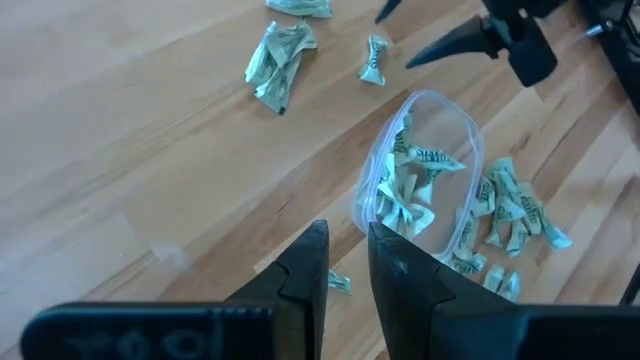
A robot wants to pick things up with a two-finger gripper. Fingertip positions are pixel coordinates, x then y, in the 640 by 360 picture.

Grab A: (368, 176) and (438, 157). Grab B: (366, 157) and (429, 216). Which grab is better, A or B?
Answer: B

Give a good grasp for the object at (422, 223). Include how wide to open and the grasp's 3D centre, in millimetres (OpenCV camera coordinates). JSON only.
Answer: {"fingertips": [[374, 135], [434, 195]], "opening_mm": 89, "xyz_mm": [81, -17, 317]}

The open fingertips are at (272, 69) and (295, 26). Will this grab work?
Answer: No

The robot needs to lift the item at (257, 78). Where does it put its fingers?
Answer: [[238, 29], [318, 75]]

